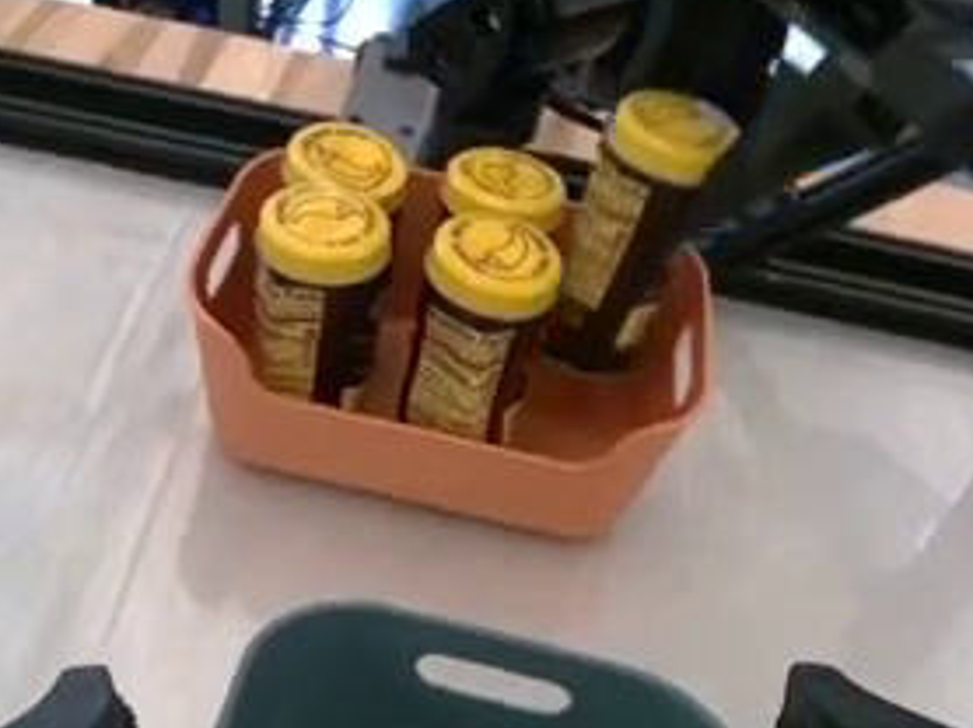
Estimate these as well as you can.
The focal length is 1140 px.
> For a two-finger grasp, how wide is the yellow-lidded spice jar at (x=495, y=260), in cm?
4.3 centimetres
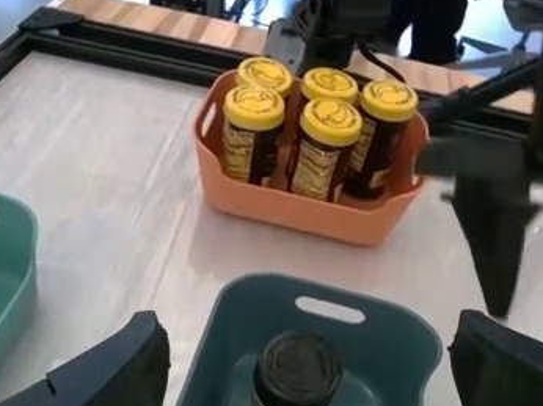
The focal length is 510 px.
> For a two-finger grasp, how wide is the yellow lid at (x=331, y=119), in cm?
4.8 centimetres
